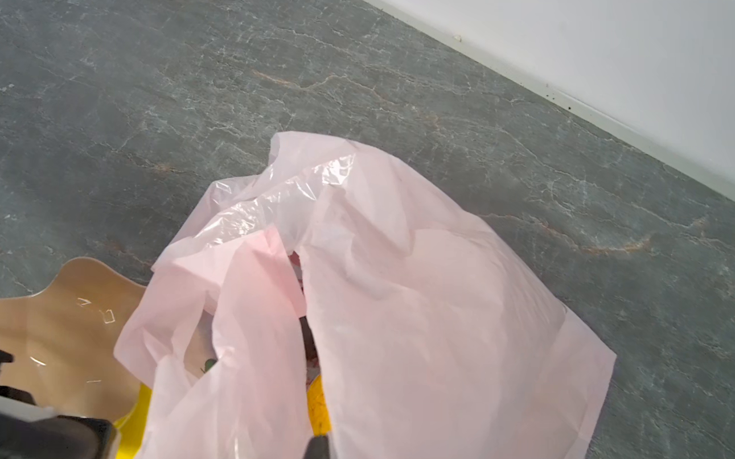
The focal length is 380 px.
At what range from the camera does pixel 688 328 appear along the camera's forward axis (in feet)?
1.30

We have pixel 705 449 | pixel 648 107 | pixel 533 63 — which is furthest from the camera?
pixel 533 63

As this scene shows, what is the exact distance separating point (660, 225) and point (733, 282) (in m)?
0.08

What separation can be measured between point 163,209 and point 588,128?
498 millimetres

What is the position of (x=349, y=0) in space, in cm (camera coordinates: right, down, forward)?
(-3.0, -30.3, 55.8)

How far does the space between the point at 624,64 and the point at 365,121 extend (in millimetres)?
276

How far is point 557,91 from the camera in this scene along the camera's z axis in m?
0.50

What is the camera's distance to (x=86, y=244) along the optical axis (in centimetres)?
37.7

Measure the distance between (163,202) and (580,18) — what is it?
0.49 m

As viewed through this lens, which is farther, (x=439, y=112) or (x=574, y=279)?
(x=439, y=112)

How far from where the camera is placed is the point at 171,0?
539mm

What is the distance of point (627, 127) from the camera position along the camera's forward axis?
482mm

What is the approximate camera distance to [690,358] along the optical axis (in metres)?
0.38

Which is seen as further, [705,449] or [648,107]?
[648,107]

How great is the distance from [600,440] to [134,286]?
420mm

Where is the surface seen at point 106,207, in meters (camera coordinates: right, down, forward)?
(-0.292, -0.023, 0.397)

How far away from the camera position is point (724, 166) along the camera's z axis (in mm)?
455

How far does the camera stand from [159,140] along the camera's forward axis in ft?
1.44

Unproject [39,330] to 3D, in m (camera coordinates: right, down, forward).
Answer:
(-0.284, 0.082, 0.296)

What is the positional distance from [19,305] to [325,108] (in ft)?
1.19

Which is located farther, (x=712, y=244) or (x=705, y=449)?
(x=712, y=244)

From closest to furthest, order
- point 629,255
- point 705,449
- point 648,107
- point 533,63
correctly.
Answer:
point 705,449, point 629,255, point 648,107, point 533,63

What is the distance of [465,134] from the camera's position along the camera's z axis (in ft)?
1.55
